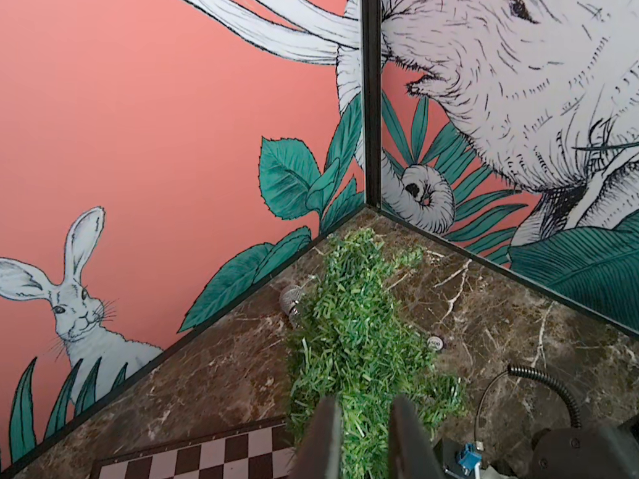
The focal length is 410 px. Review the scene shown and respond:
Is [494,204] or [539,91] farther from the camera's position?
[494,204]

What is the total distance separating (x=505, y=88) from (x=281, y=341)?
591mm

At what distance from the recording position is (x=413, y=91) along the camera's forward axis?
86.3cm

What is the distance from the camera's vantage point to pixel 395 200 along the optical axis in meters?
1.071

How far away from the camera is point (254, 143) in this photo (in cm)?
78.9

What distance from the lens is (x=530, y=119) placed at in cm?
70.0

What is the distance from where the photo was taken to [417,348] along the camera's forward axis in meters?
0.379

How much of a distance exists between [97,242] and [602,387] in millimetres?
799

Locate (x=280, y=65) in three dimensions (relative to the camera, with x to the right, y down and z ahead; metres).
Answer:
(-0.071, -0.310, 0.761)

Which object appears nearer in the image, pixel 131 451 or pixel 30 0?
pixel 30 0

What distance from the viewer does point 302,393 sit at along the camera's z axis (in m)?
0.348

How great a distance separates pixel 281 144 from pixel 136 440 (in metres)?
0.513

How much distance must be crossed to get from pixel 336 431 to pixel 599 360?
0.755m

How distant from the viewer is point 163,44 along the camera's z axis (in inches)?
24.03

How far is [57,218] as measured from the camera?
61.0cm

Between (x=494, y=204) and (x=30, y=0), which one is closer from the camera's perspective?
(x=30, y=0)

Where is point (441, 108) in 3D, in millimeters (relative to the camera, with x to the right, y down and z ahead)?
(261, -261, 832)

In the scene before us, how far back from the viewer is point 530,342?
2.342 feet

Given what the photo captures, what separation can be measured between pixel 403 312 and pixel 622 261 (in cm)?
40.5

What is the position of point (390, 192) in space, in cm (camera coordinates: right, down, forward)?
(19.0, -12.1, 107.2)

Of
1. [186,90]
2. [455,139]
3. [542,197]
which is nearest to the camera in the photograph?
[186,90]

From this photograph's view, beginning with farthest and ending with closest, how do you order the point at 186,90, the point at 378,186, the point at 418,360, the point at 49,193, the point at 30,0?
the point at 378,186 → the point at 186,90 → the point at 49,193 → the point at 30,0 → the point at 418,360

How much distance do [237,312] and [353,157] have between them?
0.429 meters
